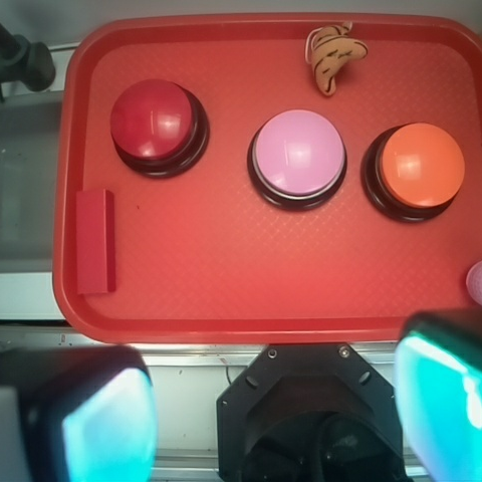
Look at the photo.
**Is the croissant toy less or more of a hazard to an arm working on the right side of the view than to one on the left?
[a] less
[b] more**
[b]

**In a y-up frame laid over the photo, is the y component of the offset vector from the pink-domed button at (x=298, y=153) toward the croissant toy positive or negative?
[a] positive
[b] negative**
[a]

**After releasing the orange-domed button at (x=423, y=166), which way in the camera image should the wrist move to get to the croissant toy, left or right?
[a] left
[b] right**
[a]

